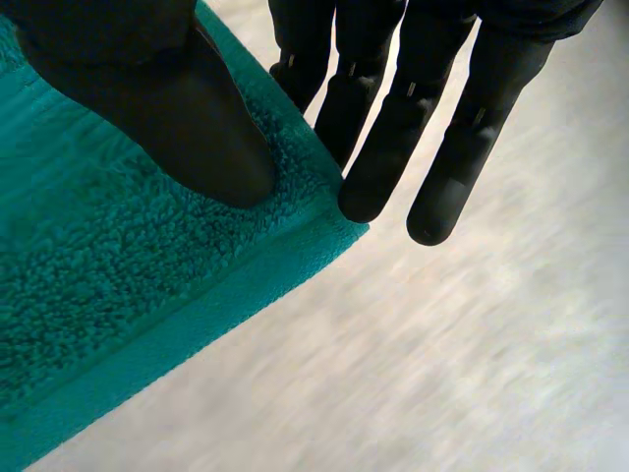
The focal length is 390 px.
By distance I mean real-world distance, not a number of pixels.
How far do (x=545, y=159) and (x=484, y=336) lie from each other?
415 millimetres

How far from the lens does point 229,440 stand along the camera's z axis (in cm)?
48.6

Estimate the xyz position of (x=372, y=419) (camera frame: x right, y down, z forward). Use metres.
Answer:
(0.090, 0.270, 0.558)

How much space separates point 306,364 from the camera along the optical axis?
0.54 meters

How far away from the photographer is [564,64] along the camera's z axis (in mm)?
895

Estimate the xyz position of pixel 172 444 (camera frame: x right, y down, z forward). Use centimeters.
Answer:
(-16.7, 25.6, 46.3)

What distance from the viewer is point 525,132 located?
805 mm

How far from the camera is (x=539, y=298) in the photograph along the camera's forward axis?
2.364 ft

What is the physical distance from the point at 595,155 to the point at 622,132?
0.453ft

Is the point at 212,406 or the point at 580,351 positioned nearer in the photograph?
the point at 212,406

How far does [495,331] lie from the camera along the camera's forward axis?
26.36 inches

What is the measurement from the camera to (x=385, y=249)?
0.63 meters

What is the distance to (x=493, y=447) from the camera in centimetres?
61.7

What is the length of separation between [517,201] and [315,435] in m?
0.57

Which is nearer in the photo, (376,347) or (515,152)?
(376,347)

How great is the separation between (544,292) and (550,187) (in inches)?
8.85

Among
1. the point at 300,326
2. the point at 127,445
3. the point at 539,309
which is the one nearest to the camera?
the point at 127,445

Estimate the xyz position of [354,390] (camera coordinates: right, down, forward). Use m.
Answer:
(0.062, 0.228, 0.558)

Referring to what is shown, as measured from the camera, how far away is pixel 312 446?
1.705 ft

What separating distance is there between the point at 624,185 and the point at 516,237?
38.1 cm

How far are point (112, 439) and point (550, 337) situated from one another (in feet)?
2.38

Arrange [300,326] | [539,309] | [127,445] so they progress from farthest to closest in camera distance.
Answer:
[539,309] → [300,326] → [127,445]

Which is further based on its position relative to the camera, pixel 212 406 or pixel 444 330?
pixel 444 330
